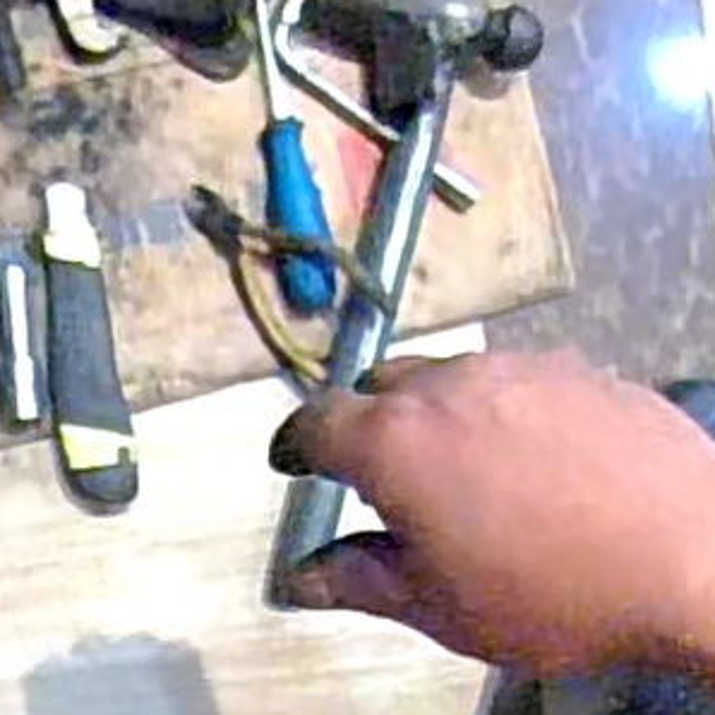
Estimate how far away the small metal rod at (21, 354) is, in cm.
72.9
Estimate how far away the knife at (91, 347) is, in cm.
73.5
